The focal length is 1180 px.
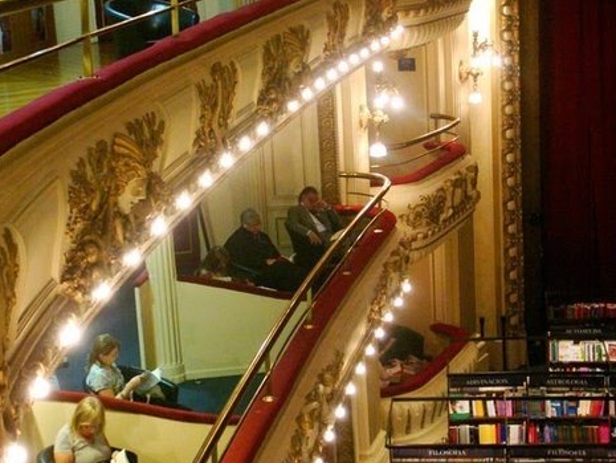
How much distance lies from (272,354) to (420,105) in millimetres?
4643

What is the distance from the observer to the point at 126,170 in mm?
4327

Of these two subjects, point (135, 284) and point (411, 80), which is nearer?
point (135, 284)

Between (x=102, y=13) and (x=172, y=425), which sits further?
(x=102, y=13)

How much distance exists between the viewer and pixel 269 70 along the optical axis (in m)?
6.43

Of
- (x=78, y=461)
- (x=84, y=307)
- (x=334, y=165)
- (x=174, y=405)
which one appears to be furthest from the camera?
(x=334, y=165)

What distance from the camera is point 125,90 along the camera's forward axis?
4.45 m

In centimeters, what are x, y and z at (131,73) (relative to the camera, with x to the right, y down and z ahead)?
(-69, -62, 459)

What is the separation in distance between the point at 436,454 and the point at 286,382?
9.83ft

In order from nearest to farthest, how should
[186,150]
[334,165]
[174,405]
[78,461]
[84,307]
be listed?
[84,307], [186,150], [78,461], [174,405], [334,165]

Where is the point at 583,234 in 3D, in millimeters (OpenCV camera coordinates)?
(3204, 31, 13726)

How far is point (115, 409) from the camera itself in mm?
7475

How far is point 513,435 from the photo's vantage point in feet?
31.7

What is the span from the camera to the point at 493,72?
13.1 meters

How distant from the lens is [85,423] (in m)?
6.66

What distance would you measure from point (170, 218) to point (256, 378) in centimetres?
404

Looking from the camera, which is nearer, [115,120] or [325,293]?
[115,120]

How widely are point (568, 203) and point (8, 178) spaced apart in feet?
36.1

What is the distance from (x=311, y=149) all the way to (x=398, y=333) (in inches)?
118

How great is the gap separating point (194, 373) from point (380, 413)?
2155 mm

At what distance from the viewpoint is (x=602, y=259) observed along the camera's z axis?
13.7 m

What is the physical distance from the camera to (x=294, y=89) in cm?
692

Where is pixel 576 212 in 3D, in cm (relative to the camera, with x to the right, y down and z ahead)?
(311, -21, 1366)
